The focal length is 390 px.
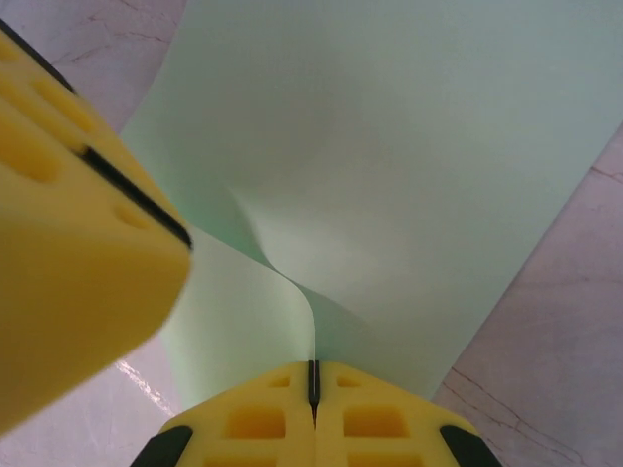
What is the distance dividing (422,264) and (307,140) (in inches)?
1.47

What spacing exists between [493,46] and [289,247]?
59 millimetres

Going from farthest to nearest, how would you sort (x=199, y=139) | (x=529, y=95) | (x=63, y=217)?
(x=199, y=139), (x=529, y=95), (x=63, y=217)

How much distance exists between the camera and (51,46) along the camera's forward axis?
0.110 metres

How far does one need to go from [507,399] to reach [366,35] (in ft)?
0.270

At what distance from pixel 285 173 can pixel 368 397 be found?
0.168 ft

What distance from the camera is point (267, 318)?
9.7 cm

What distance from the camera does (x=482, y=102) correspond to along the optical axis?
0.077 metres

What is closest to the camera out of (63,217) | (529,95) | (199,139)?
(63,217)

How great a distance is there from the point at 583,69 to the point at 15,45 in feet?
0.315

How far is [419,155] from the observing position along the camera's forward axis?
82mm

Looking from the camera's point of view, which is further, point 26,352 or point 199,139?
point 199,139

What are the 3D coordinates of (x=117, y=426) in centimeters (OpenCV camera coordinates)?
(-5.9, 5.9, 11.7)

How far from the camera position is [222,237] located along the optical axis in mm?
99

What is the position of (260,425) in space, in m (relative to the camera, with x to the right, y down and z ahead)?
(-0.009, 0.036, 0.072)

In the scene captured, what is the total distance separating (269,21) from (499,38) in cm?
4.9

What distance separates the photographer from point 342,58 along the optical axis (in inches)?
3.34

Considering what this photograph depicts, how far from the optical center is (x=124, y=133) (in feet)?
0.345

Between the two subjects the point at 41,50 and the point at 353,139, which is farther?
the point at 41,50

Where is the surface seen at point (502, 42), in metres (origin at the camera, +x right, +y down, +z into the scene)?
(0.037, -0.037, 0.075)

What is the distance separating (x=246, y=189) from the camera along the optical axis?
0.312 ft

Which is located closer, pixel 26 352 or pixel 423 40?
pixel 26 352

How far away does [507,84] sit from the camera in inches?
2.97
